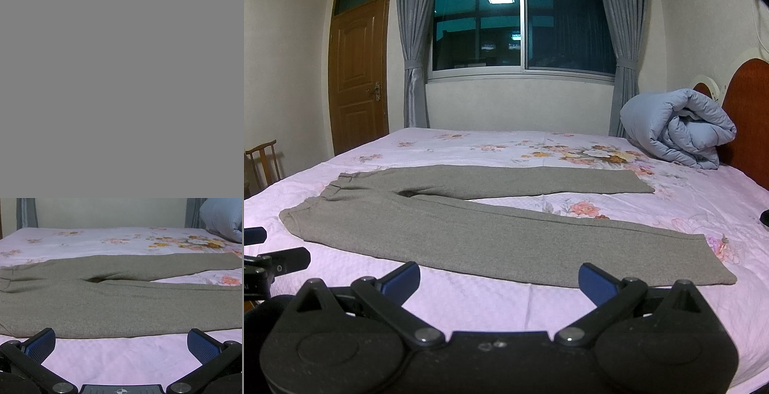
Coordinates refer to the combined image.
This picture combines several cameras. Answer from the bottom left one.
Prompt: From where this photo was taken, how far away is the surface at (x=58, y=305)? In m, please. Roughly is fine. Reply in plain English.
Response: From where the picture was taken, the surface at (x=58, y=305) is about 0.38 metres away.

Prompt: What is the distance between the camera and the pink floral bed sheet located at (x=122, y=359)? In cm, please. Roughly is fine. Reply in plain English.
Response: The pink floral bed sheet located at (x=122, y=359) has a depth from the camera of 27 centimetres.

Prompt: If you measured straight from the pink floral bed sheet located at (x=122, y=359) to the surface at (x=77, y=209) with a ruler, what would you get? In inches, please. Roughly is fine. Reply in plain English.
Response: The 3D distance between the pink floral bed sheet located at (x=122, y=359) and the surface at (x=77, y=209) comes to 73 inches.

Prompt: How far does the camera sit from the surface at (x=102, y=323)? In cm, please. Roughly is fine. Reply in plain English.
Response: Along the camera's viewing axis, the surface at (x=102, y=323) is 33 centimetres out.

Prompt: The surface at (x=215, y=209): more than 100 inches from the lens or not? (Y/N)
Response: N

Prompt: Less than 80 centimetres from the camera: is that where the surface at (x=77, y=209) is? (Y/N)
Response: N

